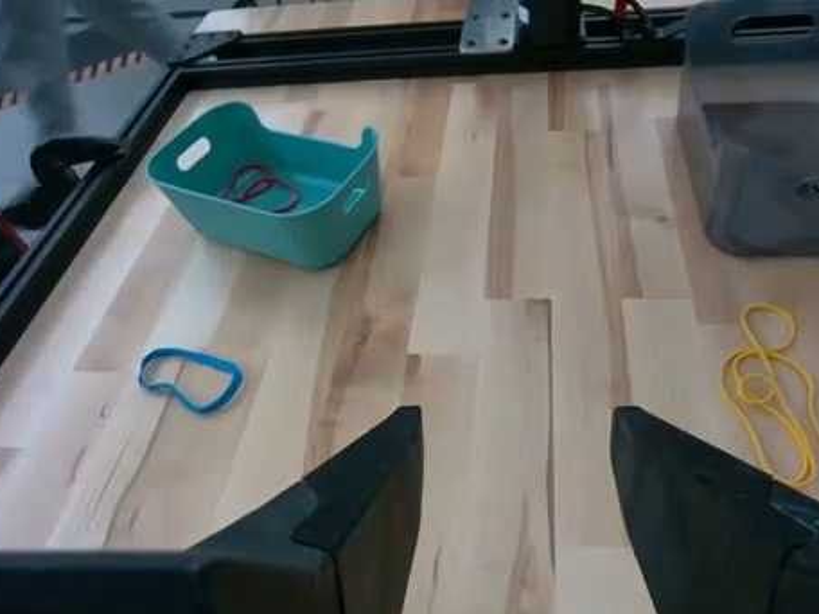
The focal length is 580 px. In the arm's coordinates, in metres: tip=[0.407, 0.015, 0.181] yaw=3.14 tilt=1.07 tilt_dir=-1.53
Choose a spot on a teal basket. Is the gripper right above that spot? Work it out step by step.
Teal basket: at (308, 236)
Going straight down, the gripper lands: below the image
Error right in the image ~ -0.125 m
Error up in the image ~ 0.233 m
Image right, in the arm's axes = (cos(yaw), sin(yaw)) = (cos(3.14), sin(3.14)) = (-1.000, 0.002)
Image up, in the arm's axes = (-sin(yaw), cos(yaw)) = (-0.002, -1.000)
Move = error right * image right + error up * image up = -0.125 * (-1.000, 0.002) + 0.233 * (-0.002, -1.000) = (0.125, -0.233) m
Target = tip + move = (0.407, 0.015) + (0.125, -0.233) = (0.532, -0.218) m
Length of the move = sqrt(0.125**2 + (-0.233)**2) = 0.264 m
Lined up (within 0.02 m)? 0.264 >= 0.02, so no
